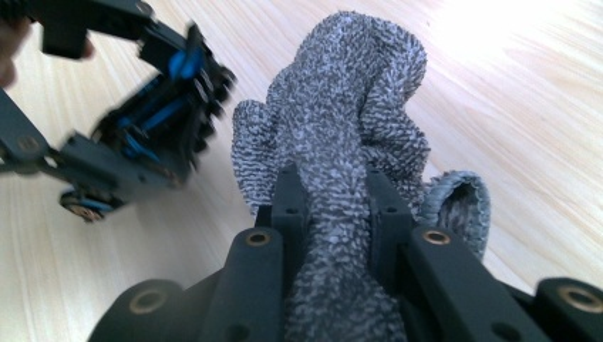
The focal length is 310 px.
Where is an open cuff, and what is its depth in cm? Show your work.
Position in the image: (458, 204)
Edge pixels: (429, 186), (489, 223)
Size in the image = sqrt((489 - 429)^2 + (223 - 186)^2) = 70 px
Physical size: about 2.5 cm
Distance = focal length * physical size / size in the image = 310 * 2.5 / 70 = 11.1 cm
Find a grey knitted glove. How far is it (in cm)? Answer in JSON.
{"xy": [349, 128], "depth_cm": 10.0}
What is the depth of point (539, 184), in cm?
19.7
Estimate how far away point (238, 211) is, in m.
0.220
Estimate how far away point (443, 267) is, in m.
0.061
